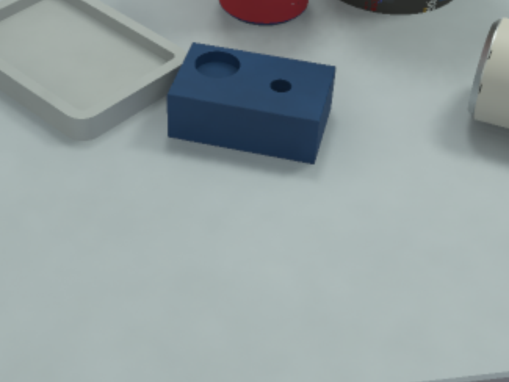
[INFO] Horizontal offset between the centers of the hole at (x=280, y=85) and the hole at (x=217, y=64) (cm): 4.5
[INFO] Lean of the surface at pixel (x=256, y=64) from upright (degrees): 90
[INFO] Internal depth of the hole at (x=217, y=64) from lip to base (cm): 0.8
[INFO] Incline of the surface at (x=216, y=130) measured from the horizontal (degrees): 90
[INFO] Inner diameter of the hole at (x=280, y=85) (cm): 1.4
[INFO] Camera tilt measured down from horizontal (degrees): 43
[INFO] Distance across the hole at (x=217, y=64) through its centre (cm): 2.9
